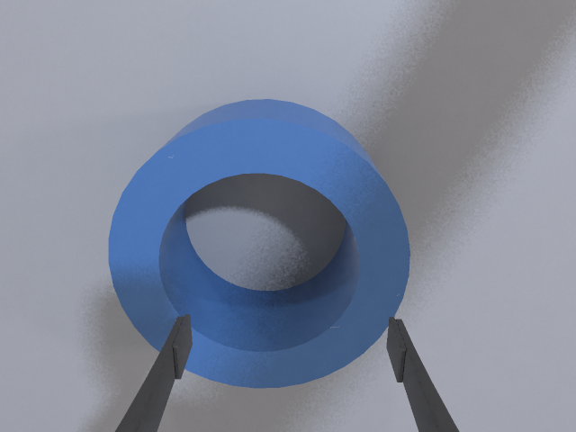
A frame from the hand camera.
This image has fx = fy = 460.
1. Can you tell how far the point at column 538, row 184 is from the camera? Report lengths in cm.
21.3 cm
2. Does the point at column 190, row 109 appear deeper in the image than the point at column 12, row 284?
no
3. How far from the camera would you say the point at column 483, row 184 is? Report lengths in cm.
21.3 cm
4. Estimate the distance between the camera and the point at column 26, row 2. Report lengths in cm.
18.6 cm
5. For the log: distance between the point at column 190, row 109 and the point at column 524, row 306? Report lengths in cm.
19.1 cm
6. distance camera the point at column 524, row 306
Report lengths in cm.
23.7 cm
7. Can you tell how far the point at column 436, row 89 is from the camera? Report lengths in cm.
19.8 cm
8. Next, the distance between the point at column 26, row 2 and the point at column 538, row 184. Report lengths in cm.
23.3 cm
